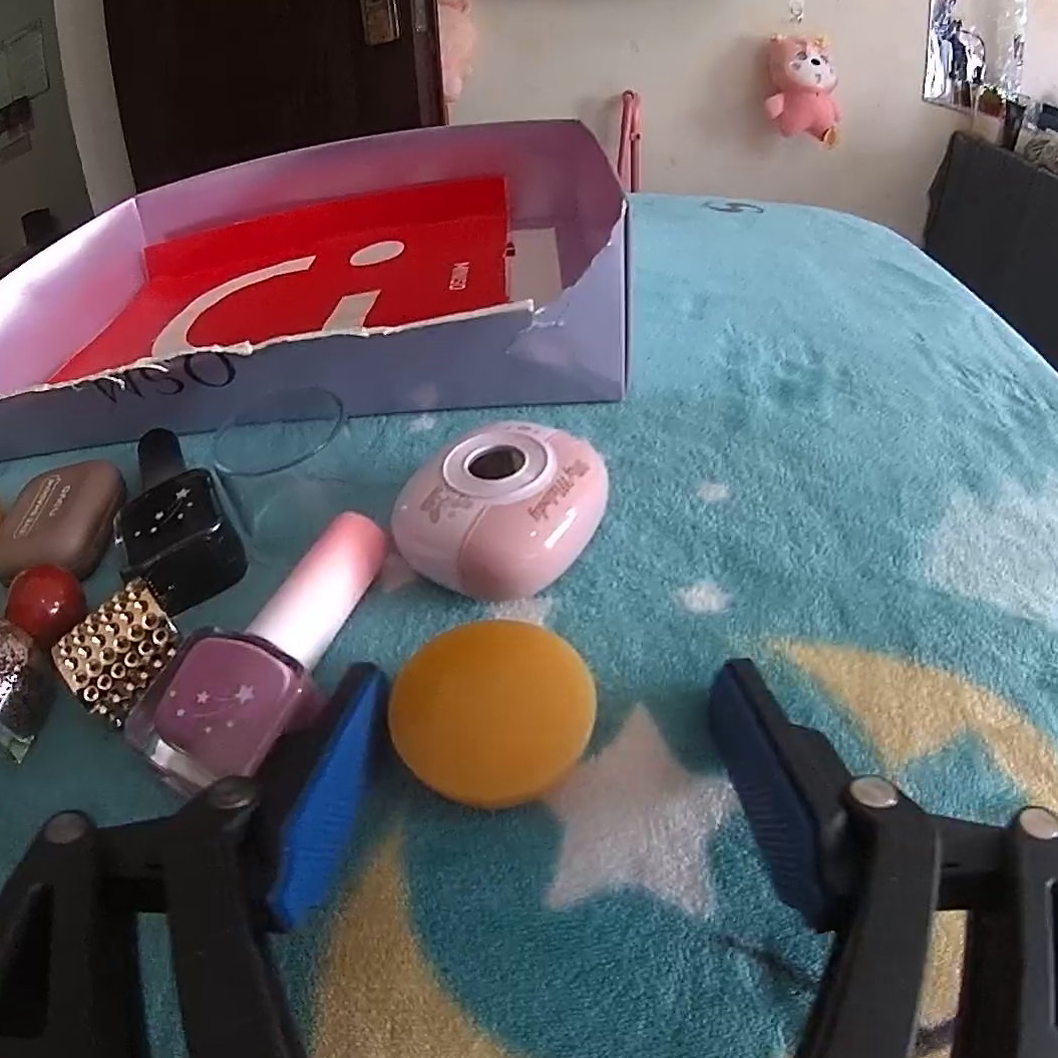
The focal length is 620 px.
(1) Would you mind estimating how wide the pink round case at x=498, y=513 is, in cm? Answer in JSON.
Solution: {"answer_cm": 4.3}
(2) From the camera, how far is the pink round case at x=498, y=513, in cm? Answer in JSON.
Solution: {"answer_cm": 13.2}
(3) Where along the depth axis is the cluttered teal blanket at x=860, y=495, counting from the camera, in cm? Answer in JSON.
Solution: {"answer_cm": 16.3}
